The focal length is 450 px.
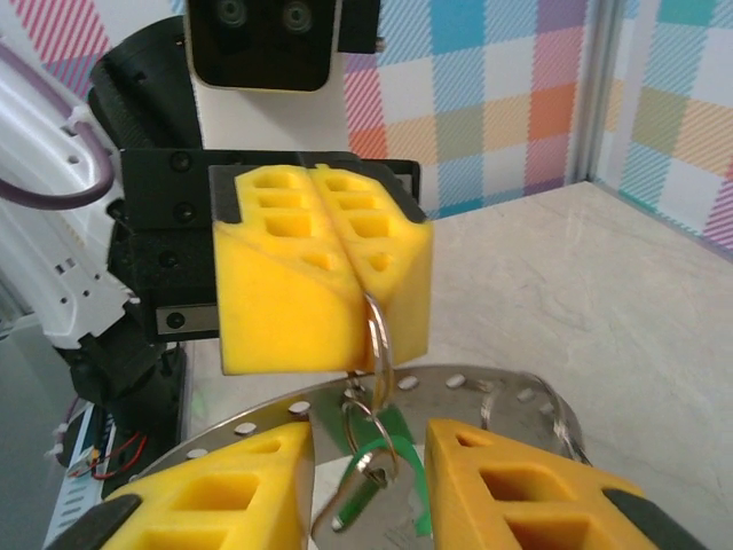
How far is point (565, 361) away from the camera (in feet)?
1.615

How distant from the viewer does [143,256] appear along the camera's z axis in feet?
0.449

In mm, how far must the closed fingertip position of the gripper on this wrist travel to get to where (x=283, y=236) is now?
47

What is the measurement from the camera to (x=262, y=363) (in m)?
0.088

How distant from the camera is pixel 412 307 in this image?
0.089 m

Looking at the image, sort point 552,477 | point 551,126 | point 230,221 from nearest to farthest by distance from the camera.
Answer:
point 552,477, point 230,221, point 551,126

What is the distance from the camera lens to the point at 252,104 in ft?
0.475

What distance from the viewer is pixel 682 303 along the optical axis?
21.18 inches

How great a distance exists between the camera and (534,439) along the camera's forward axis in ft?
0.388

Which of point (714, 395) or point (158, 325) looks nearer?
point (158, 325)

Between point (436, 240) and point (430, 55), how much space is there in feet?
0.923

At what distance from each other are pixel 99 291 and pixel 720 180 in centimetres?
77.1

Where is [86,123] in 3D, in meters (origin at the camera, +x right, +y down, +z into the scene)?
(-0.159, -0.089, 0.258)

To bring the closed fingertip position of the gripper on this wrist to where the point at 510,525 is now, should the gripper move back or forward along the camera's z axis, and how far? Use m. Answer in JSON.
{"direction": "back", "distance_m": 0.035}

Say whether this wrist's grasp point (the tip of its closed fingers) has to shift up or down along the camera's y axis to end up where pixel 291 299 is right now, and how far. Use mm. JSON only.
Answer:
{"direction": "up", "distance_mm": 31}

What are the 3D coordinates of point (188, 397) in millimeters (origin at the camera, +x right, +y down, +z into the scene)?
(-203, 141, 526)

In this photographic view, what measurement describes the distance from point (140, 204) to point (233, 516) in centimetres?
10.1

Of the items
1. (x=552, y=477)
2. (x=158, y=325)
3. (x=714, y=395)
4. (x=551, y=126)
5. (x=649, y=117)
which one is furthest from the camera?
(x=551, y=126)

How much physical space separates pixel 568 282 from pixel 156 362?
0.513m

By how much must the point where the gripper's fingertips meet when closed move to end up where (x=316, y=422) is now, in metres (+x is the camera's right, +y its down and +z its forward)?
(-0.011, -0.003, 0.007)

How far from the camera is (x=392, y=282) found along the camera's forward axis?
8.4 cm

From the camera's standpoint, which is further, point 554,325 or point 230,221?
point 554,325

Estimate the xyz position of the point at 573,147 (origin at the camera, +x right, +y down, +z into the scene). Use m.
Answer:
(0.396, -0.242, 0.835)

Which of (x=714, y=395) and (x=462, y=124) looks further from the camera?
(x=462, y=124)

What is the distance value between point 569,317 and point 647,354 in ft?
0.295

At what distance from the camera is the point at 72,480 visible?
45.4 cm

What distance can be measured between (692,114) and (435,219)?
0.412 m
